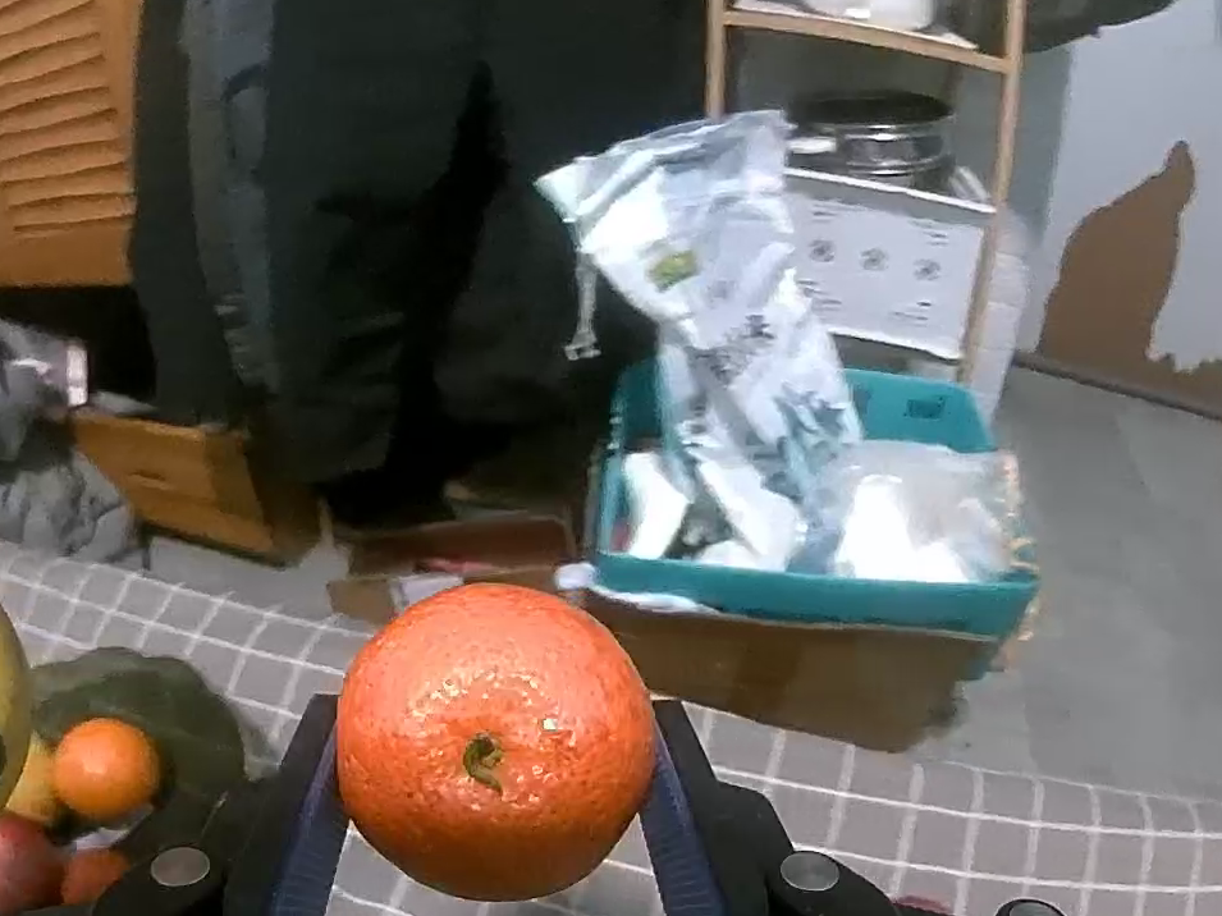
Ignoring the half of the frame that the small orange at 104,766 is missing from, which half remains to look at, left or right?
left

A bar sliding in from the right side of the image would reach which one last, the red apple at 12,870 or the larger orange at 495,726?
the red apple

After turning the image 90 degrees clockwise, is the red apple below or above the larger orange at 495,726?
above

Relative to the small orange at 104,766, is steering to the left a move away from or toward it?
toward

Suppose a lens blur is added that grows stronger with distance from the camera. Which of the red apple or the larger orange at 495,726 would be less blurred?
the larger orange

